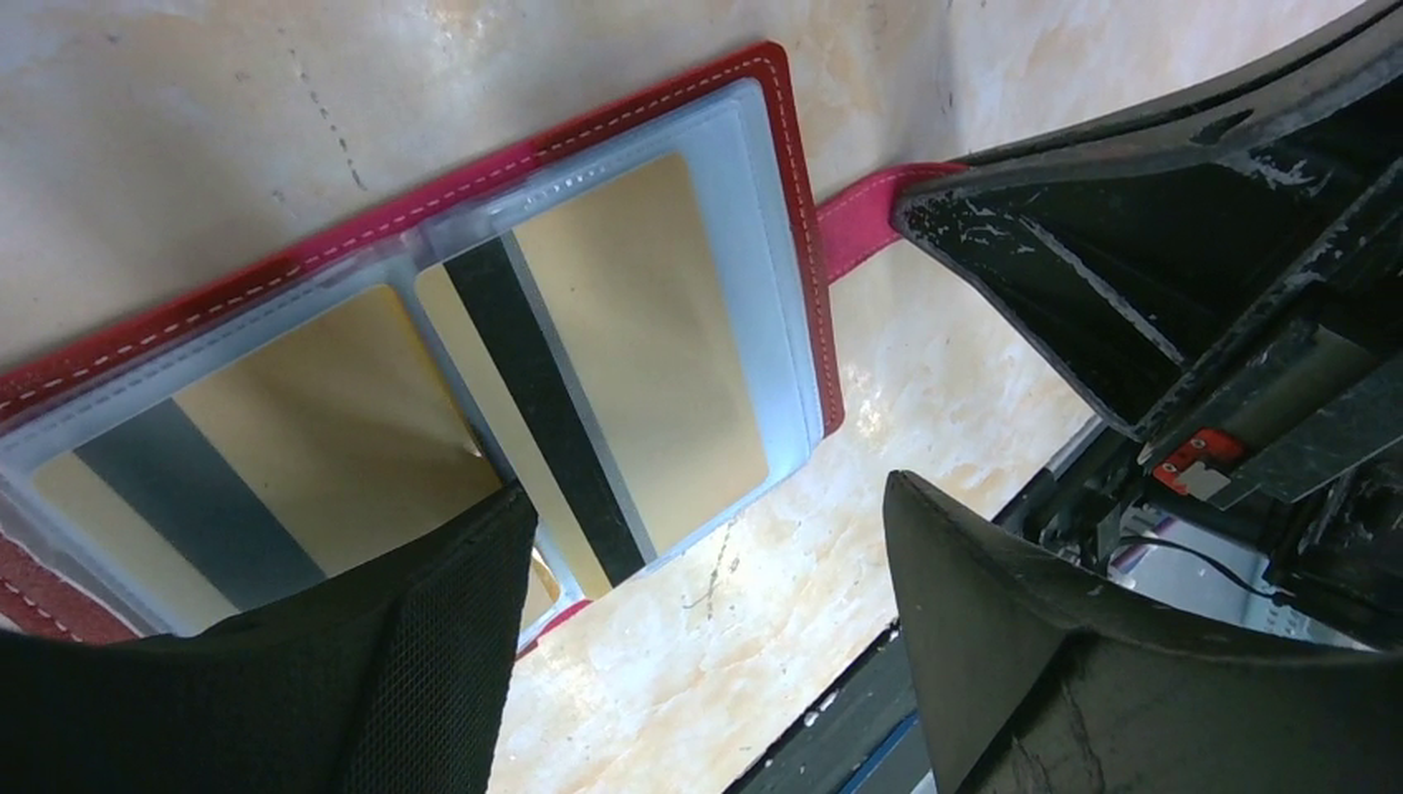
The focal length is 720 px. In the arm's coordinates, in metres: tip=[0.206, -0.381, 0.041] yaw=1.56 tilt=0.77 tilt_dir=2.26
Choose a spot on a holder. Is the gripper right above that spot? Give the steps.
Holder: pixel (497, 166)
Where the gripper would land: (670, 460)
Gap right in the picture ≈ -0.031 m
Gap up in the picture ≈ 0.065 m
Picture right, in the arm's axes = (cos(yaw), sin(yaw)) = (cos(1.56), sin(1.56)) = (0.011, 1.000)
Picture up, in the arm's axes = (-sin(yaw), cos(yaw)) = (-1.000, 0.011)
Move = gap right × picture right + gap up × picture up = -0.031 × (0.011, 1.000) + 0.065 × (-1.000, 0.011) = (-0.065, -0.030) m
Target = tip + move = (0.206, -0.381) + (-0.065, -0.030) = (0.141, -0.411) m
Length of the move = √((-0.065)² + (-0.030)²) = 0.072 m
Lined up (within 0.02 m)? 0.072 ≥ 0.02, so no
